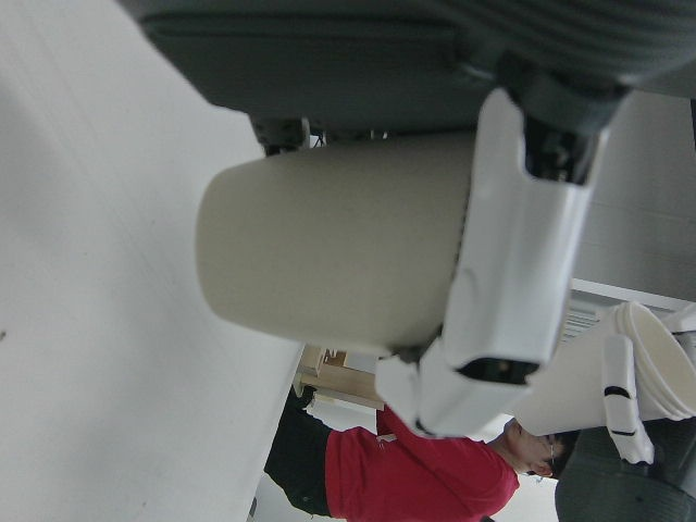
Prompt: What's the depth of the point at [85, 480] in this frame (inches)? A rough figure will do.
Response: It's 19 in away.

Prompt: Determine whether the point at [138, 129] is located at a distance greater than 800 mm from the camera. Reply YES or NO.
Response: NO

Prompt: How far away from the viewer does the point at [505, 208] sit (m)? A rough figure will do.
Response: The camera is 0.08 m from the point at [505, 208].

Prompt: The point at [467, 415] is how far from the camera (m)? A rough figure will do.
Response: I'd estimate 0.10 m.

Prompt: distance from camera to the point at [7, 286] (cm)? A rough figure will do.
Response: The camera is 35 cm from the point at [7, 286].

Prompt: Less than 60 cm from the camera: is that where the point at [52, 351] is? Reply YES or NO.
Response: YES

